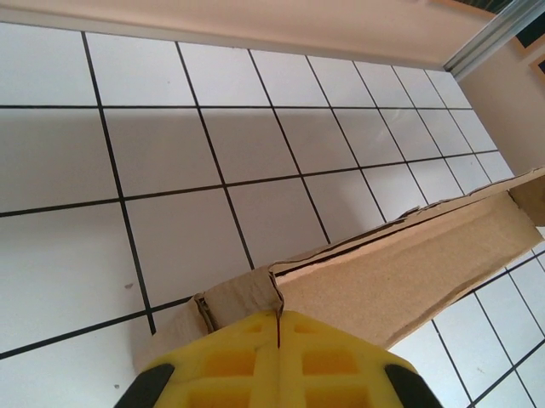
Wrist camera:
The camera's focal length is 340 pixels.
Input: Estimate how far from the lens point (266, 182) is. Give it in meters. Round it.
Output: approx. 0.37 m
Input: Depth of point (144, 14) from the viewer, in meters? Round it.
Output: approx. 0.39 m
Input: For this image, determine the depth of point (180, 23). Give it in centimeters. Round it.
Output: approx. 42 cm
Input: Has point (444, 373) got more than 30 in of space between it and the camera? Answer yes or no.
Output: no
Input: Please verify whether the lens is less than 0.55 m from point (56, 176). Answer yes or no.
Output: yes
